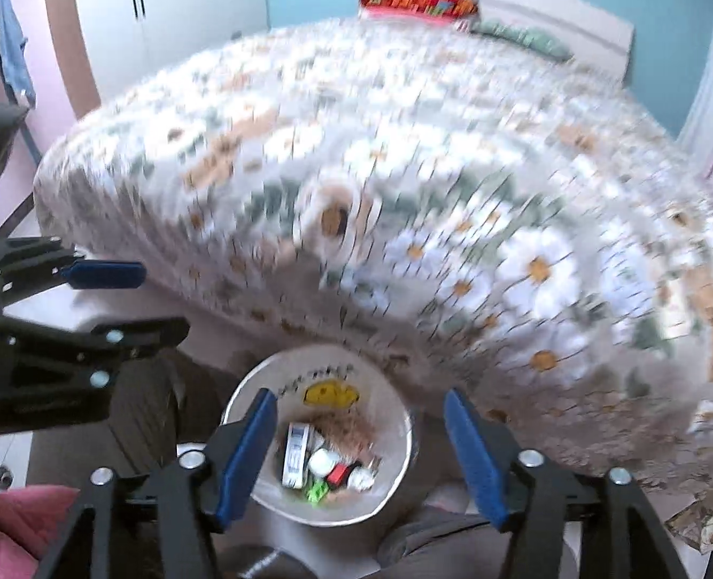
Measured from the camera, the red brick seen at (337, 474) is 0.539 m away.
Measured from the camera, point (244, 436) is 0.087 m away.
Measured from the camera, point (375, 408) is 0.482 m away.
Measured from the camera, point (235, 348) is 0.753 m away.
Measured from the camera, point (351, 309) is 0.323 m away.
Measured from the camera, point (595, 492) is 0.057 m away.
